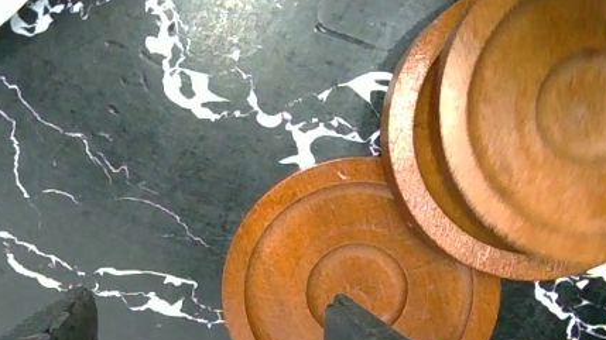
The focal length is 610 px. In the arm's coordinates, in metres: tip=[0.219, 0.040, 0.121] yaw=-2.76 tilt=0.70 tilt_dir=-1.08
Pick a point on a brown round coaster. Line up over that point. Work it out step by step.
Brown round coaster: pixel (601, 126)
Spot straight below the gripper: (234, 226)
Offset right in the picture ≈ 0.129 m
Offset up in the picture ≈ 0.043 m
Picture right, in the arm's axes = (cos(yaw), sin(yaw)) = (cos(-2.76), sin(-2.76)) = (-0.928, -0.372)
Picture up, in the arm's axes = (-sin(yaw), cos(yaw)) = (0.372, -0.928)
Move = offset right × picture right + offset up × picture up = 0.129 × (-0.928, -0.372) + 0.043 × (0.372, -0.928) = (-0.104, -0.088) m
Target = tip + move = (0.219, 0.040) + (-0.104, -0.088) = (0.115, -0.048) m
Distance to move = √((-0.104)² + (-0.088)²) = 0.136 m
Lined up to begin with (within 0.02 m)? 0.136 ≥ 0.02, so no
